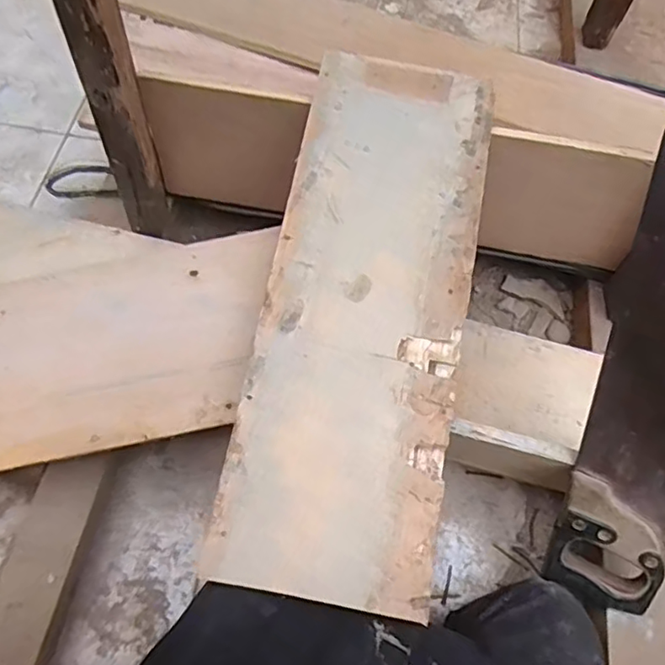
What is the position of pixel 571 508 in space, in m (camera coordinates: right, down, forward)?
(0.253, 0.187, 0.625)

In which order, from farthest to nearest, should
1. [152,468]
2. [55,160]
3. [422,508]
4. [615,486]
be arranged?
[55,160] > [152,468] > [615,486] > [422,508]

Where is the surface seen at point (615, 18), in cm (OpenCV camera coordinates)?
(52.2, -57.9, 108.8)

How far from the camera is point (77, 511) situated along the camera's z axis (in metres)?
0.669

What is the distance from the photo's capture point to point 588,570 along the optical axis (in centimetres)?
65.5

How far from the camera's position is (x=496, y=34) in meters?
1.243

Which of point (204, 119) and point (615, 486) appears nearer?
point (615, 486)

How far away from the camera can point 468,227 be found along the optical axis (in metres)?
0.616

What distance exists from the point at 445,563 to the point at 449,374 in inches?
11.34

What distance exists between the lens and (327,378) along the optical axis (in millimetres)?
561

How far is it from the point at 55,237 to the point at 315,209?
433mm

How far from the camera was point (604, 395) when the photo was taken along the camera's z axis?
579mm

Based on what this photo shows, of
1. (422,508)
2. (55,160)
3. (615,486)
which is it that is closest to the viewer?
(422,508)

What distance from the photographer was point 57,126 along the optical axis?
1.062 metres

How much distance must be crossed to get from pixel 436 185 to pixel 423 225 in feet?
0.160

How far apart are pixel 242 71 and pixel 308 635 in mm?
718

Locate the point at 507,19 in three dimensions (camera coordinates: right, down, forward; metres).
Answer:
(0.374, -0.670, 1.264)

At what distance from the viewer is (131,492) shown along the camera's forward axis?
2.442 feet

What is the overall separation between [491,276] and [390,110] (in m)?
0.375

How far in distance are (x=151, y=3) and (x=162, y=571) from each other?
2.740 ft

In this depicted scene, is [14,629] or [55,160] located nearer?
[14,629]

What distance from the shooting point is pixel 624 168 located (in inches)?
26.99
